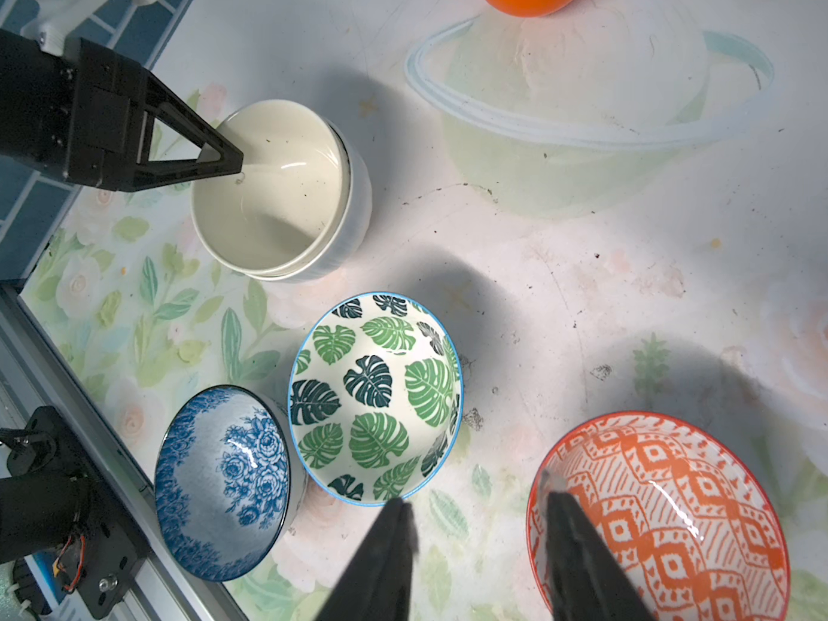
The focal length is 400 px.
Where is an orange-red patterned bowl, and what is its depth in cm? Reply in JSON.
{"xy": [676, 505], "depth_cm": 23.4}
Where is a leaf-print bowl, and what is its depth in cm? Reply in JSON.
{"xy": [377, 376], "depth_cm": 30.0}
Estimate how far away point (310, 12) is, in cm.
40.2
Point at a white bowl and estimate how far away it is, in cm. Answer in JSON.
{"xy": [265, 214], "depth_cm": 31.0}
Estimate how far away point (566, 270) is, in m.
0.286
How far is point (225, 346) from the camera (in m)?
0.363
